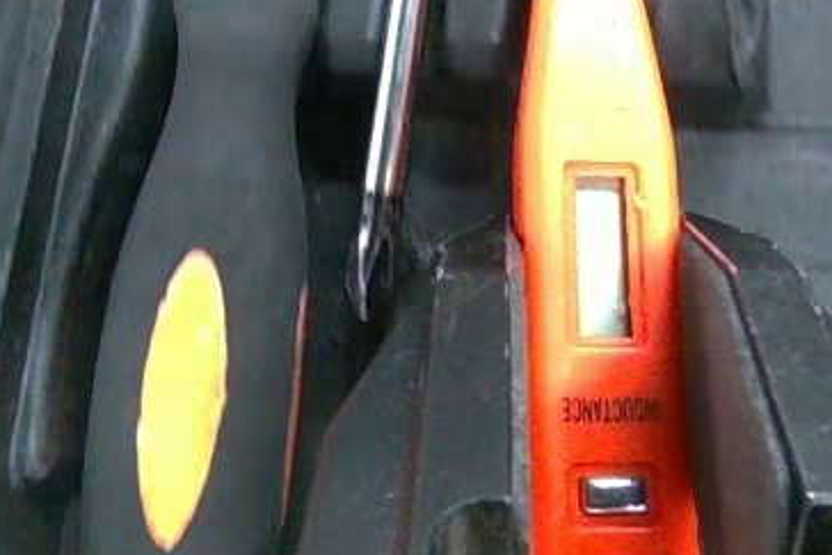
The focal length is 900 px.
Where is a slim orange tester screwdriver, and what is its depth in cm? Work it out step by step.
Location: (595, 266)
Opposite edges: (514, 203), (677, 198)
Span in pixels = sqrt((677 - 514)**2 + (203 - 198)**2) = 163 px
True span ~ 1.6 cm
Distance = focal length * true span / span in pixels = 900 * 1.6 / 163 = 8.8 cm
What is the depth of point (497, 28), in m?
0.104
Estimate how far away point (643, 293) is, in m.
0.086
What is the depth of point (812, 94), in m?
0.123
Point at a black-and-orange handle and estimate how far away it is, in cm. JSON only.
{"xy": [202, 425], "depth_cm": 9.3}
